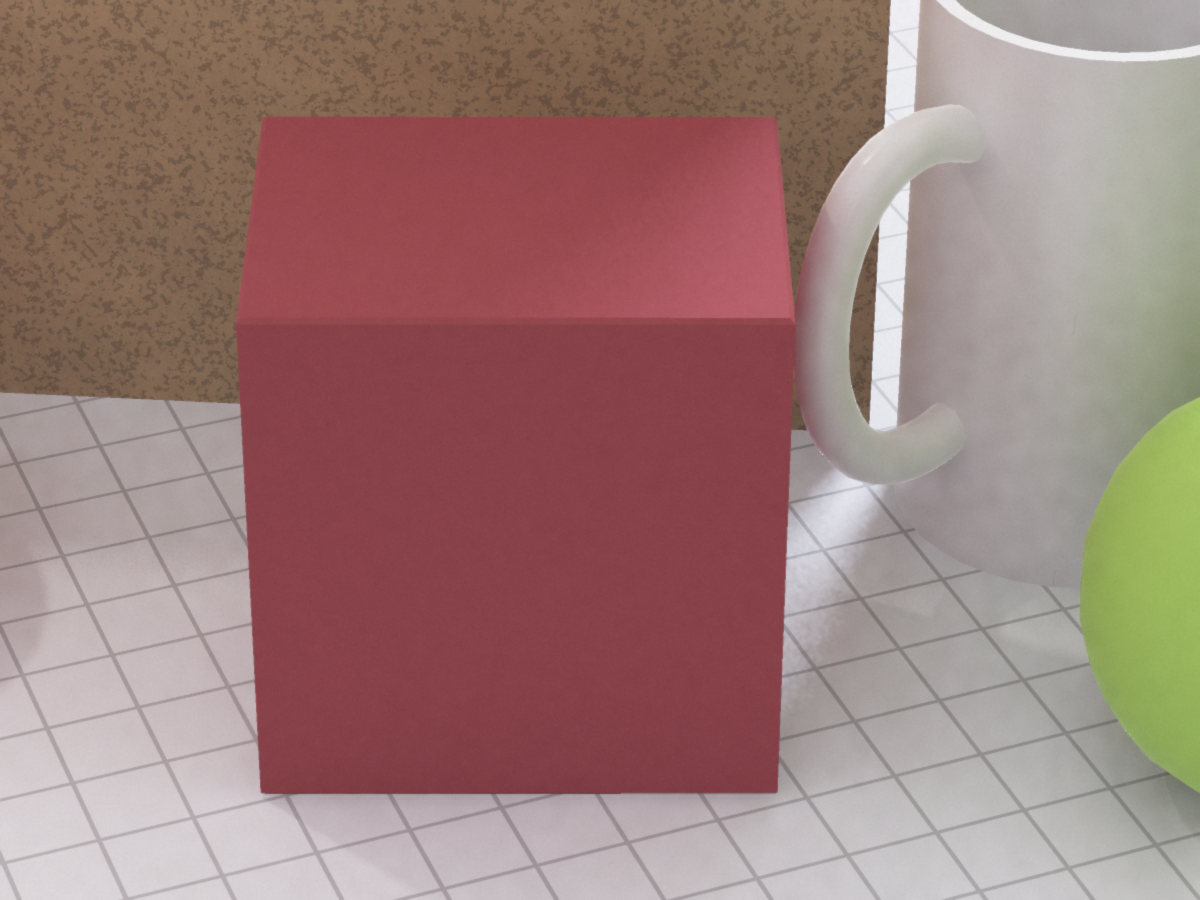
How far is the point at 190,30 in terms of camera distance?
0.751m

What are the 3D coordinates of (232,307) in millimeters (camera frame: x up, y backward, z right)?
(28, -784, -71)

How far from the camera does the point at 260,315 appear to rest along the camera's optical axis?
2.105ft

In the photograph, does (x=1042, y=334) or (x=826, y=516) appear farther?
(x=826, y=516)

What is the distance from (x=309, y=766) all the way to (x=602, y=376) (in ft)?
0.306

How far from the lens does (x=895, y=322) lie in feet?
2.701

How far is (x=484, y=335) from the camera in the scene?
64.2 centimetres

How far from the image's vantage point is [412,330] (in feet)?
2.106

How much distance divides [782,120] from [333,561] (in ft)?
0.461

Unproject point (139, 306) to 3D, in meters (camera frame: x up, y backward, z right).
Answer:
(0.028, -0.786, -0.089)

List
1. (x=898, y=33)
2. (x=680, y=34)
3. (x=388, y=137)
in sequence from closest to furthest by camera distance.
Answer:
(x=388, y=137) → (x=680, y=34) → (x=898, y=33)

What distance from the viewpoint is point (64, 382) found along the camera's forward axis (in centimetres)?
79.7

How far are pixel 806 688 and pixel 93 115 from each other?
175 mm

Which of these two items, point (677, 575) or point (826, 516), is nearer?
point (677, 575)

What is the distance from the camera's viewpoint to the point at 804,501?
0.769m

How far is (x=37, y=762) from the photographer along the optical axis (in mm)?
702

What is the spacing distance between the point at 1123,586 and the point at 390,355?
0.416ft
